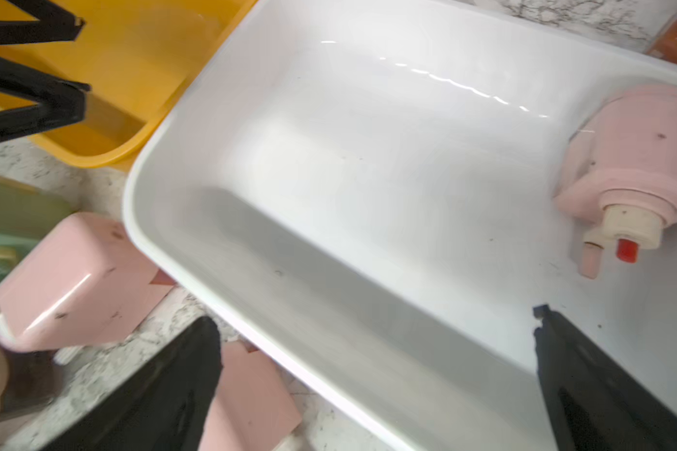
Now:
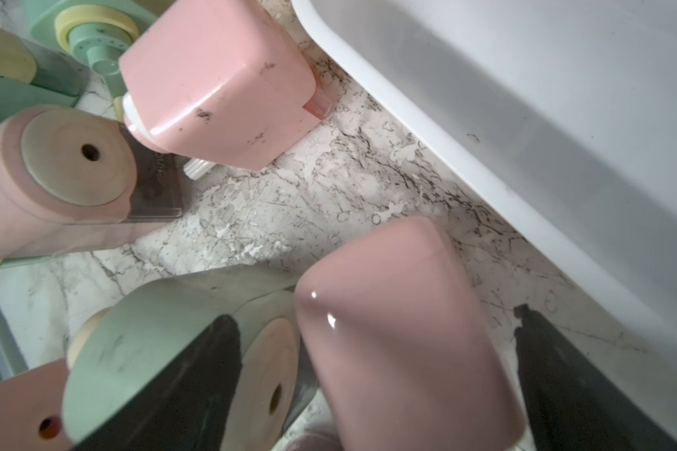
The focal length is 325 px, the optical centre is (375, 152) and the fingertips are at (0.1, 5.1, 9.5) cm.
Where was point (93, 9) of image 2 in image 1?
out of view
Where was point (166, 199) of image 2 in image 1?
[38, 390]
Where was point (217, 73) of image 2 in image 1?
[69, 284]
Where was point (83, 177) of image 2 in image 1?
out of view
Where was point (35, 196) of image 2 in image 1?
out of view
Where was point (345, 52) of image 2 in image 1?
[159, 254]
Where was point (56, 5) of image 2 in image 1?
out of view
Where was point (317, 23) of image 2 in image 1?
[142, 238]
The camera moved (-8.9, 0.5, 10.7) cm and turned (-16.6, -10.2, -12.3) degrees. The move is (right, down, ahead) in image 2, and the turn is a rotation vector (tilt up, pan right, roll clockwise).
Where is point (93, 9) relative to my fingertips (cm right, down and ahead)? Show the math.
In image 1: out of view, so can't triangulate
Estimated depth ≈ 16.7 cm
Right of the camera ≈ -14.5 cm
Down from the camera ≈ -6.8 cm
From the fingertips = (right, down, depth) − fingertips = (-14.5, -6.8, 16.7) − (0.1, 5.1, 9.5) = (-14.6, -11.9, 7.2) cm
Between the fingers? no
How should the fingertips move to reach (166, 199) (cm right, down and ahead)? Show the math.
In image 1: (38, 390)
Lens distortion: small
Corrected for the turn = (38, 390) rotated by (16.6, 10.2, 12.3) degrees = (145, 196)
Parallax in x = 145 − 166 = -21 px
Pixels from centre = 145 − 375 = -230 px
Depth = (focal length × move right − pixels from centre × move ahead) ÷ parallax = (325 × (-8.9) − (-230) × 10.7) ÷ (-21) = (-2892.5 − (-2461)) ÷ (-21) = -431.5 ÷ (-21) = 20.5 cm
Right of the camera ≈ -13.2 cm
Down from the camera ≈ 2.8 cm
From the fingertips = (right, down, depth) − fingertips = (-13.2, 2.8, 20.5) − (0.1, 5.1, 9.5) = (-13.3, -2.3, 11.0) cm
Between the fingers? no
